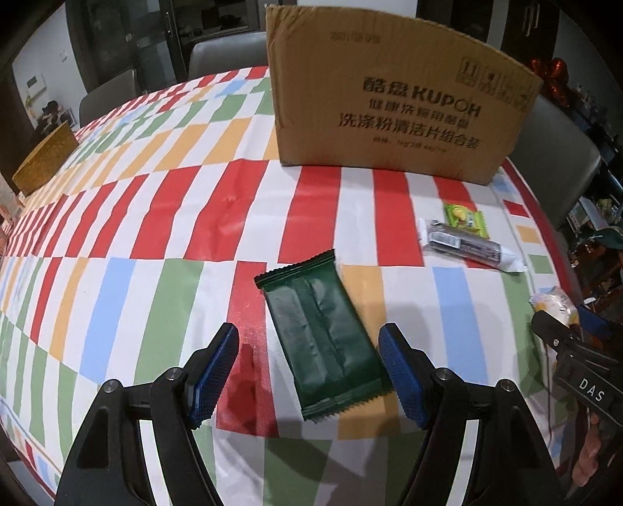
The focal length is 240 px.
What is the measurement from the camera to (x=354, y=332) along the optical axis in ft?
0.41

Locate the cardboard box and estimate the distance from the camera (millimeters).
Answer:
(397, 101), 141 millimeters

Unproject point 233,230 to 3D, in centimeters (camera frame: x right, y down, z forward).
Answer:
(-5.7, -2.6, 17.5)

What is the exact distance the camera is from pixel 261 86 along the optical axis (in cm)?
34.6

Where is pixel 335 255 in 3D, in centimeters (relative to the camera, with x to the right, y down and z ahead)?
(1.8, -0.6, 16.3)

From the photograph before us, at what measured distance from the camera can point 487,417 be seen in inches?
2.08

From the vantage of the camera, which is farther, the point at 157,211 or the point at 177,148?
the point at 177,148

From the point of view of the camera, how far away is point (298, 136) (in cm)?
18.0

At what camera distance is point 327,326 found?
0.419ft

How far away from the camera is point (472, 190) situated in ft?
0.66

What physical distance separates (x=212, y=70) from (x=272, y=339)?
2.500 ft

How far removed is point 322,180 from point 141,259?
17.0 centimetres

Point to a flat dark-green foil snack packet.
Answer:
[321, 338]

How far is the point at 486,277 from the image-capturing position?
0.498ft

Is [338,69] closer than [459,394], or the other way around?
[459,394]

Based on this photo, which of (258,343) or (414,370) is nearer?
(414,370)

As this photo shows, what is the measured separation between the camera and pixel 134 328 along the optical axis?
0.444 ft

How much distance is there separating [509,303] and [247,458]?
0.21m

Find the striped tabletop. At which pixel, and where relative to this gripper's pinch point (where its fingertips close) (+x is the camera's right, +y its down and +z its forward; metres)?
[175,218], offset (-0.116, -0.076, 0.053)

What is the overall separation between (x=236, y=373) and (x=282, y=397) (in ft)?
0.10
